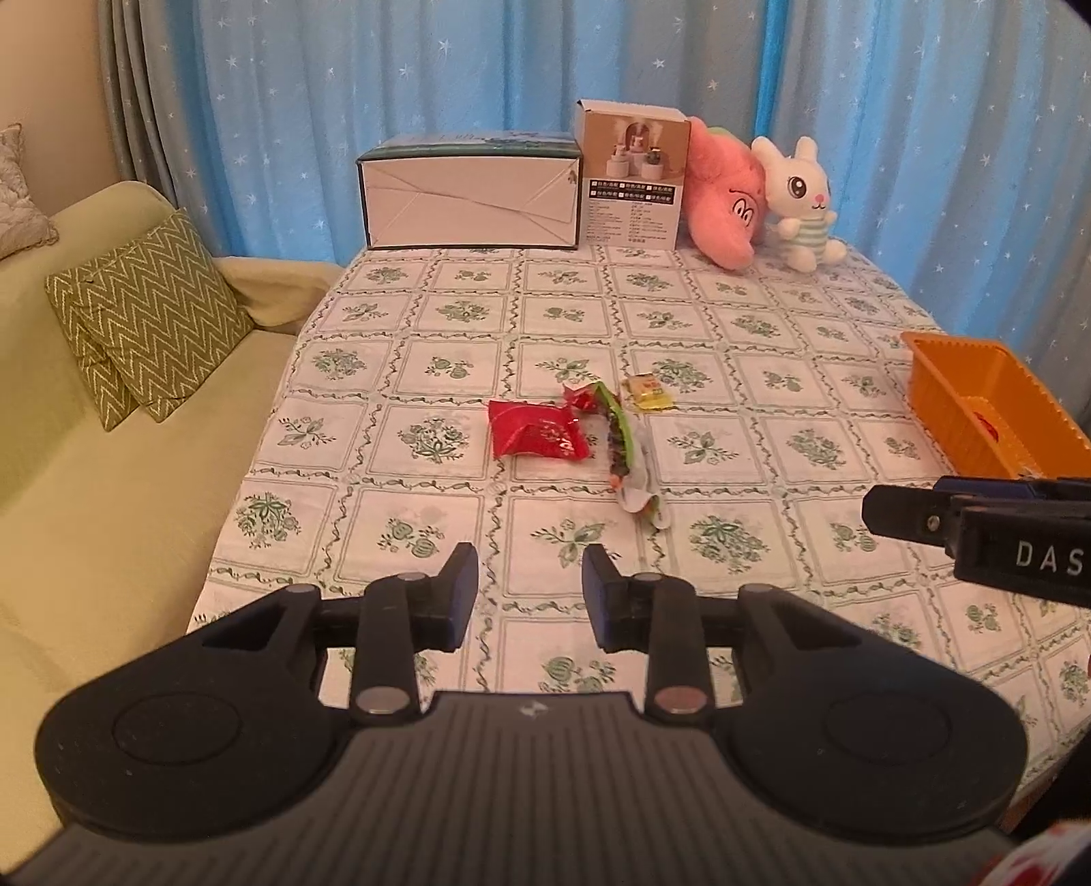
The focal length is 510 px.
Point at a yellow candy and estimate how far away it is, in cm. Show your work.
Location: (648, 394)
Opposite edges: (633, 375), (659, 411)
Size in the image = sqrt((659 - 633)^2 + (411 - 375)^2) = 44 px
Physical size: about 3.7 cm
Distance = focal length * physical size / size in the image = 510 * 3.7 / 44 = 42.9 cm
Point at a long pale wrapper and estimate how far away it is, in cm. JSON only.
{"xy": [637, 474], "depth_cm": 32.7}
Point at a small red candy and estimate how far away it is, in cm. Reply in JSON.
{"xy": [580, 396], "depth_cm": 38.3}
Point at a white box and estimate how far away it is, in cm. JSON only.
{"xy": [471, 195], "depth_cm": 57.4}
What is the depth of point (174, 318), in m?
0.885
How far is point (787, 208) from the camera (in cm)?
56.8
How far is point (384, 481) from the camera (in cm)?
33.9
